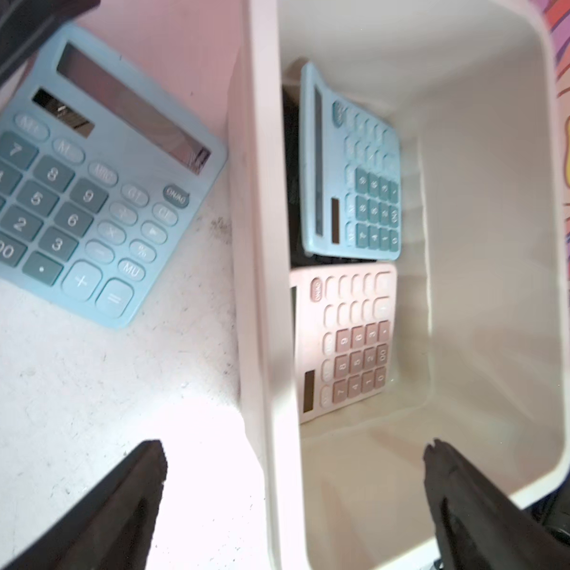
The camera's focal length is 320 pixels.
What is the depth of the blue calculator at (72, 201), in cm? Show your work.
Physical span ≈ 14.5 cm
Edge pixels: (21, 286), (147, 77)
Apparent span = √((147 − 21)² + (286 − 77)²) = 244 px
Depth = focal length × physical span / apparent span = 320 × 14.5 / 244 = 19.0 cm
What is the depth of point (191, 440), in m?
0.246
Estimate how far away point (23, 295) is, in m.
0.205
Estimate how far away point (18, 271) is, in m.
0.194
